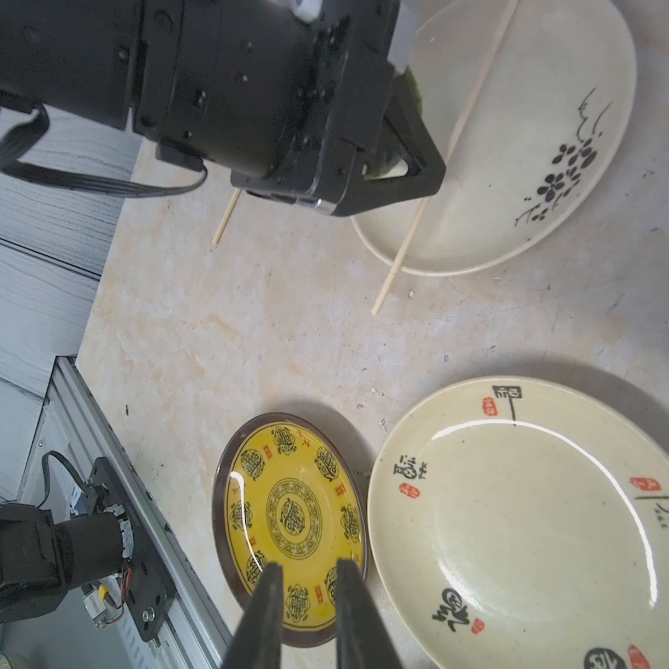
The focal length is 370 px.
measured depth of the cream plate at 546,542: 18.8 centimetres
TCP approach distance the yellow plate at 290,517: 14.2 centimetres
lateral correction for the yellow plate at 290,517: Left by 1.8 centimetres
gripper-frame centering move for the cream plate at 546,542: Right by 11.7 centimetres; down by 7.4 centimetres
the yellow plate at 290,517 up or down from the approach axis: Down
